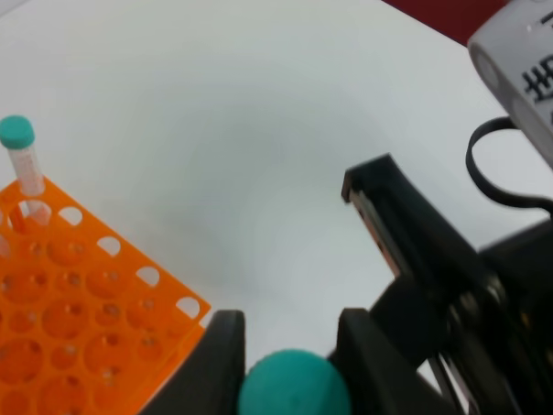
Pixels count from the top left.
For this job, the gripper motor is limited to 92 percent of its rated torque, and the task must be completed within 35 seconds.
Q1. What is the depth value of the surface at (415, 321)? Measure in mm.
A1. 182 mm.

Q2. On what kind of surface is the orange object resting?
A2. A plain, pale grey-white surface

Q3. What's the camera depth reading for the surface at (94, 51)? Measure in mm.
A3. 520 mm.

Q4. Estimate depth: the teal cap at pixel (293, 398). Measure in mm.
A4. 101 mm.

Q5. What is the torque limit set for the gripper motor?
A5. 92 percent of rated torque

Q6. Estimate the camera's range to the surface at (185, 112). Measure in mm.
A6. 504 mm.

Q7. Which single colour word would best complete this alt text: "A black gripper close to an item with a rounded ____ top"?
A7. Teal

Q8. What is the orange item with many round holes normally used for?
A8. It is normally used to hold tubes or vials upright.

